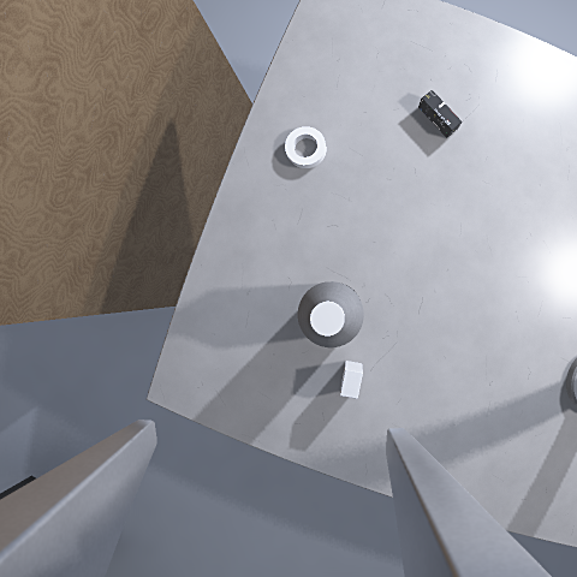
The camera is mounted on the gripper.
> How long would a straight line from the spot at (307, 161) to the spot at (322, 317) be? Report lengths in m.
0.27 m
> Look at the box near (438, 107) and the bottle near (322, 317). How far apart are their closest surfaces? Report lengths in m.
0.24 m
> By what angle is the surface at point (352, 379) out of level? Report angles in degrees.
0 degrees
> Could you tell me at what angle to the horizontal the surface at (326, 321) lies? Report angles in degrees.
0 degrees
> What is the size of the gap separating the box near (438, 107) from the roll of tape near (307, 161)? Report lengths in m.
0.14 m
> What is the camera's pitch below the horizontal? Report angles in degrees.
82 degrees
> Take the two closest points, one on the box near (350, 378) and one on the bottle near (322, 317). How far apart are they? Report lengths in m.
0.04 m
